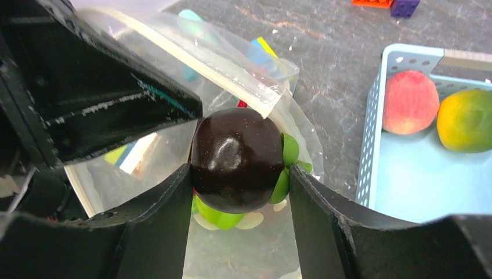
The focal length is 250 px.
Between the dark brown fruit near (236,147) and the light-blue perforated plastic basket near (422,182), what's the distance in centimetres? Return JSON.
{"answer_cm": 29.2}
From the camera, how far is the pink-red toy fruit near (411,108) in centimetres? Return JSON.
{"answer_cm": 28.6}
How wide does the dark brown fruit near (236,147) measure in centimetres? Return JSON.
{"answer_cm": 5.1}
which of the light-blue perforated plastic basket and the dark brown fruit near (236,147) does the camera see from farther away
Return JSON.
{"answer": "light-blue perforated plastic basket"}
